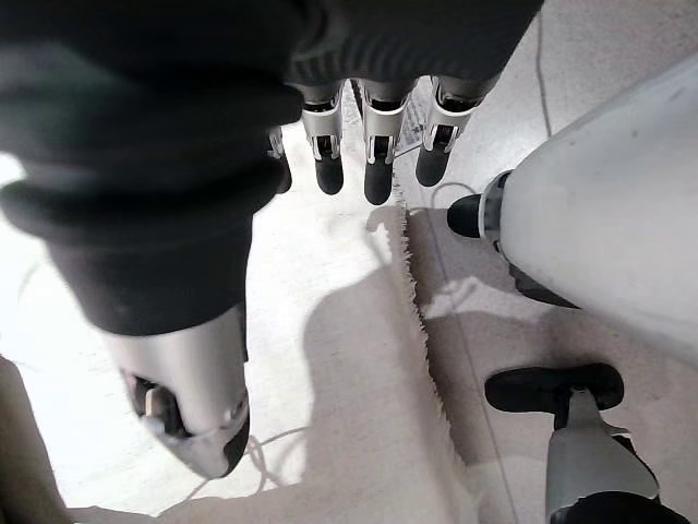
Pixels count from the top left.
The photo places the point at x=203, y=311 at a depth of 0.071 m.
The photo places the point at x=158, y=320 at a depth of 0.067 m.
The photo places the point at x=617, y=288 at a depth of 0.111 m.
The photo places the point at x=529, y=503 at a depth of 0.615 m.
